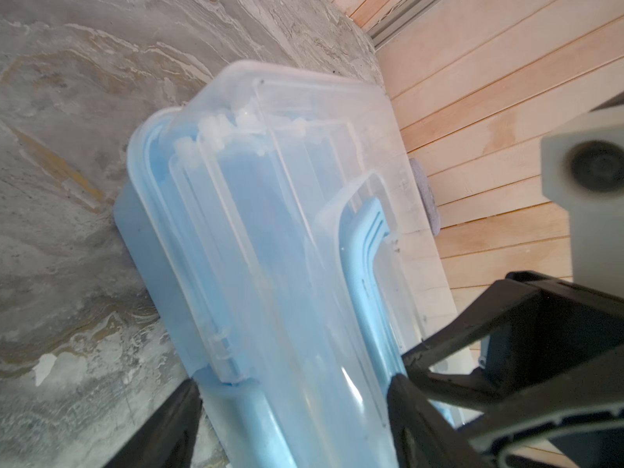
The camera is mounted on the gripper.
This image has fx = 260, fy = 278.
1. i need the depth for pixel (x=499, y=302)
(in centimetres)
Roughly 13.8 cm.
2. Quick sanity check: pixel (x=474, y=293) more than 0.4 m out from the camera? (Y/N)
Y
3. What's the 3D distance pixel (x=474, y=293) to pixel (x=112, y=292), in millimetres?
It's about 703 mm.
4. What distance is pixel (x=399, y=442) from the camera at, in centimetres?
I'd estimate 8.5 cm.
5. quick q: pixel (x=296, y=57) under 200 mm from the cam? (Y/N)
N
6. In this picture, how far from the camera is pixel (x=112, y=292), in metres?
0.142 m from the camera.
